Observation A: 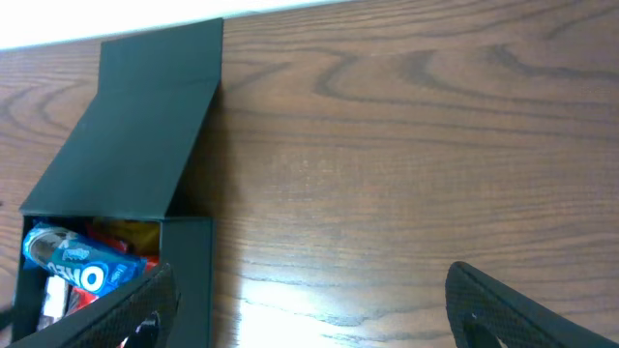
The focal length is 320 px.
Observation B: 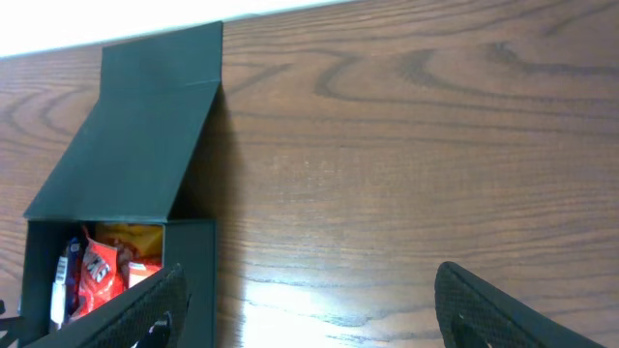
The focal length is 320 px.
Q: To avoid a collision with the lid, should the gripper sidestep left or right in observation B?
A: right
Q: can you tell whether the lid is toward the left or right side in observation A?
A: left
